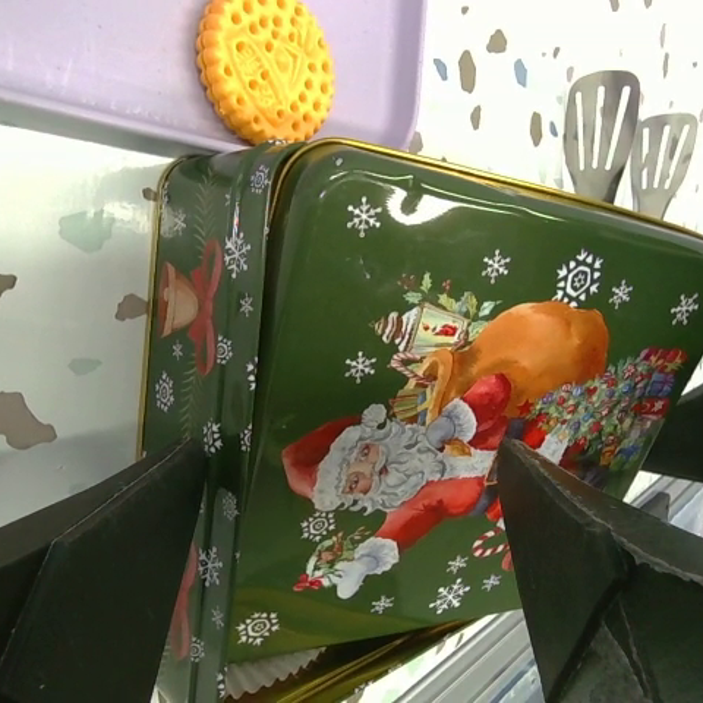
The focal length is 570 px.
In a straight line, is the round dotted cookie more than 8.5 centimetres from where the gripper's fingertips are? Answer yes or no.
yes
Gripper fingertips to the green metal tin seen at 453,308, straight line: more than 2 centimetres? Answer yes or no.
yes
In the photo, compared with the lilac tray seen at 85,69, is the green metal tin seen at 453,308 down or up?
down
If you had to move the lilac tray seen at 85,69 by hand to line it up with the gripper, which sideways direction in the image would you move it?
right
